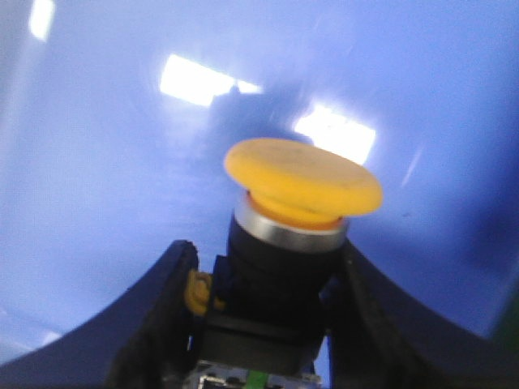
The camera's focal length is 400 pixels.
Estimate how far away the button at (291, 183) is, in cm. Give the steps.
Actual span ≈ 4.4 cm
Edges: (226, 168), (380, 204)
Span in pixels = √((380 - 226)² + (204 - 168)²) = 158 px
Depth = focal length × actual span / span in pixels = 400 × 4.4 / 158 = 11.1 cm
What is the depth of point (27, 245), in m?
0.17
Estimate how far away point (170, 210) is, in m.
0.17
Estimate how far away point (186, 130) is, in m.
0.17
